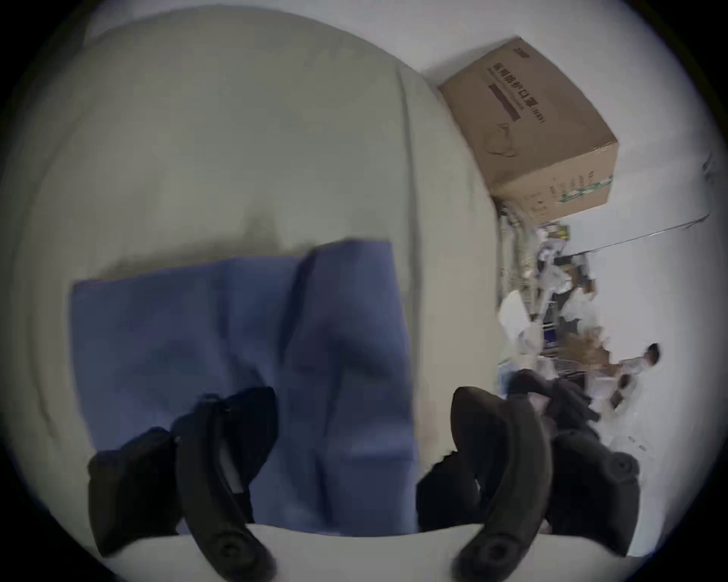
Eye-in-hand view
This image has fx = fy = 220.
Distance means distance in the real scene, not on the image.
1. Distance, point (420, 124) to point (291, 247)?
They're about 41.7cm apart.
2. Say the depth of point (432, 234).
Maybe 28.9cm.
3. Report the depth value at point (396, 115).
It's roughly 30.5cm from the lens.
4. Measure point (518, 363) to point (432, 234), straight line.
My estimate is 49.3cm.
